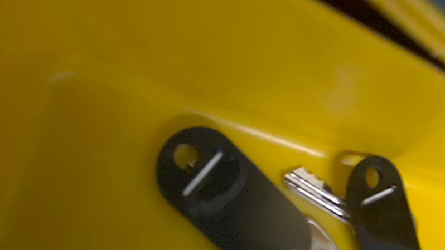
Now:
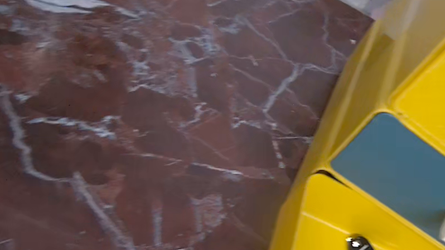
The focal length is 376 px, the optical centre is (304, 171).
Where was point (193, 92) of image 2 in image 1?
out of view
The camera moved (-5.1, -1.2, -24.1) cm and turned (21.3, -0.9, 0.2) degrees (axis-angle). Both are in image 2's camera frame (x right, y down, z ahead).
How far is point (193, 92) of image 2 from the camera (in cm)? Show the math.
Match in image 1: out of view, so can't triangulate
Depth by eye ≈ 34.0 cm
